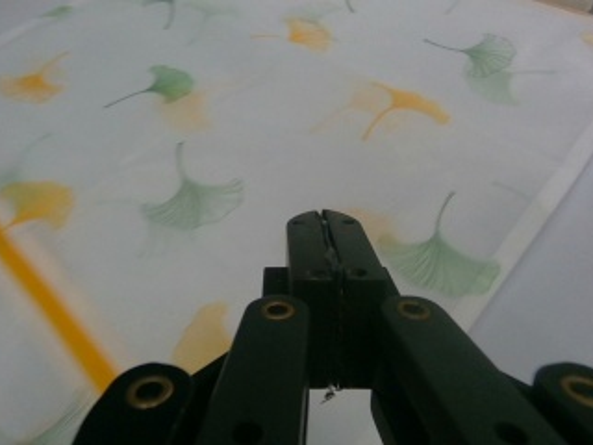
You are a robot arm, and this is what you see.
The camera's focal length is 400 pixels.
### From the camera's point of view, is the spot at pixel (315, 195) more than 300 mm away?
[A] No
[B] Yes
A

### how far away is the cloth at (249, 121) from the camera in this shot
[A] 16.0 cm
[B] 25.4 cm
B

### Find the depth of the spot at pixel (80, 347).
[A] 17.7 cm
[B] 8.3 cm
A

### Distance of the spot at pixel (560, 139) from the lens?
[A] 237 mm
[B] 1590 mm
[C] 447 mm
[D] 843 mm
A

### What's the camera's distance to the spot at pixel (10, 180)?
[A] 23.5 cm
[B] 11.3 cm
A

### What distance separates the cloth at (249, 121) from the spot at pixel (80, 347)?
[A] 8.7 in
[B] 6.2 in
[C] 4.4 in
B

